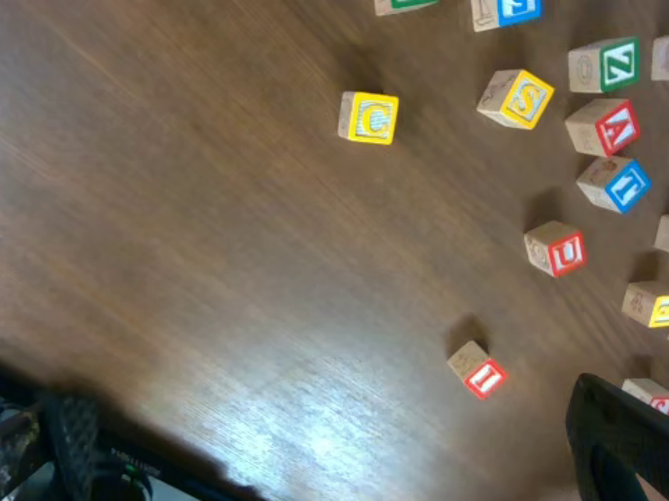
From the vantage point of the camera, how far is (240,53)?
0.932 ft

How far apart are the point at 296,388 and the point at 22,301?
214mm

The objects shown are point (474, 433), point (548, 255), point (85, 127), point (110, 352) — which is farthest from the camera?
point (474, 433)

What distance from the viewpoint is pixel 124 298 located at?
0.319m

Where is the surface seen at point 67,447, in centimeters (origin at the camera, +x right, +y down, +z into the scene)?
(-5.2, 3.8, 8.5)

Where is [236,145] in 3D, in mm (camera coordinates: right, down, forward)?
(-66, -71, 302)

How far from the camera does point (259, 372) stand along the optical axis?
36.6 centimetres

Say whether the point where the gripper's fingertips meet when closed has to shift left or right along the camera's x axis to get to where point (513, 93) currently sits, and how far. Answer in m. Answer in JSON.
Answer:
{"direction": "right", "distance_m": 0.123}

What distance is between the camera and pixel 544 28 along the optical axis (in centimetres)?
32.4

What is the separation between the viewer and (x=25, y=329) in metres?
0.311

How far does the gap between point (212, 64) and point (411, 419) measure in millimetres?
340

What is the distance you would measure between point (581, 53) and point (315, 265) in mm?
242

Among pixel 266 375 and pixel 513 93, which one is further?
pixel 266 375

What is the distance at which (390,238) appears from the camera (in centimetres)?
35.2

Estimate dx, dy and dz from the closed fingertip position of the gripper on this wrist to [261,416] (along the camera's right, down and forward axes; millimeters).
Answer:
(-58, 107, 286)

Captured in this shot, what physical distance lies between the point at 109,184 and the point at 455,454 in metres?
0.394

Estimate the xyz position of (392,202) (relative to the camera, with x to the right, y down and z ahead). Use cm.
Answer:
(4.3, -3.6, 34.2)

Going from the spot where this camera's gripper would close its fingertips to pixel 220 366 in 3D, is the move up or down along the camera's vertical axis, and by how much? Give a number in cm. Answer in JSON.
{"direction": "down", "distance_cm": 5.9}

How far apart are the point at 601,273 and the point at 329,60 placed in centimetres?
30.4

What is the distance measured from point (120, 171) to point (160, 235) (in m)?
0.050

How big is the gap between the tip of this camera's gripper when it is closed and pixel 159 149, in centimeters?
24.7

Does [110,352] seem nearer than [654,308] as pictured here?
Yes

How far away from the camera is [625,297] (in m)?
0.427

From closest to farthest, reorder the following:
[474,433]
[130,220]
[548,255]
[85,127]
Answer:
[85,127], [130,220], [548,255], [474,433]

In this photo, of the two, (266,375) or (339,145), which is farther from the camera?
(266,375)

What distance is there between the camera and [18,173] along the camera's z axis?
0.909 ft

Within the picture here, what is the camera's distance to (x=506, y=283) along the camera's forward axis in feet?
1.282
